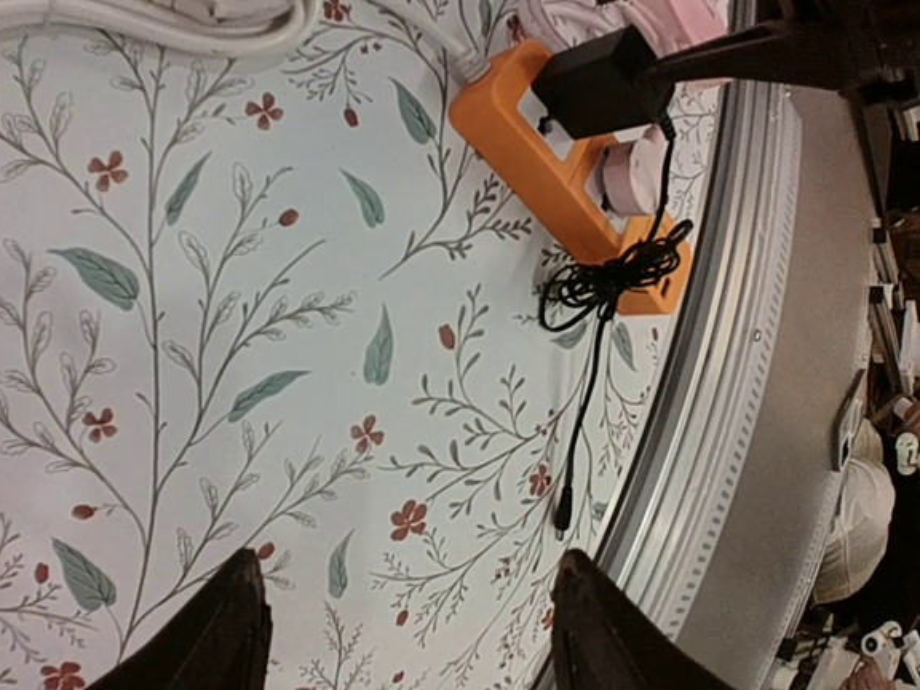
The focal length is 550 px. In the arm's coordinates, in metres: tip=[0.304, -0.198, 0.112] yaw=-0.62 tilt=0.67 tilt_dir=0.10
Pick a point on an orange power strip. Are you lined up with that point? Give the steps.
Orange power strip: at (497, 114)
Spot straight below the gripper: (252, 438)
Error right in the picture: about 0.093 m
Error up in the picture: about 0.128 m
Picture right, in the arm's axes = (cos(yaw), sin(yaw)) = (cos(-0.62), sin(-0.62)) = (0.814, -0.581)
Picture up, in the arm's axes = (-sin(yaw), cos(yaw)) = (0.581, 0.814)
Move = error right * picture right + error up * picture up = 0.093 * (0.814, -0.581) + 0.128 * (0.581, 0.814) = (0.150, 0.050) m
Goal = tip + move = (0.304, -0.198) + (0.150, 0.050) = (0.454, -0.148) m
Distance to move = sqrt(0.150^2 + 0.050^2) = 0.158 m
Lined up (within 0.02 m)? 0.158 >= 0.02, so no
